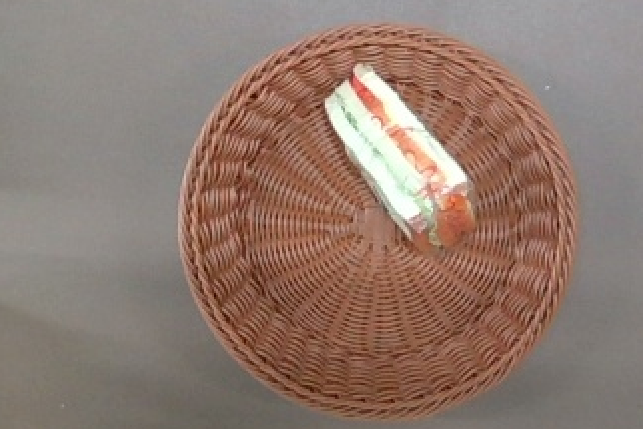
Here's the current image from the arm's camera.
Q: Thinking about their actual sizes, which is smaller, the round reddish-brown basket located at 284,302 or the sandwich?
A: The sandwich.
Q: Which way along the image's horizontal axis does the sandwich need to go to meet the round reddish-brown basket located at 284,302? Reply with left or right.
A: Left.
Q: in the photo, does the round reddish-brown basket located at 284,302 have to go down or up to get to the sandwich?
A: Up.
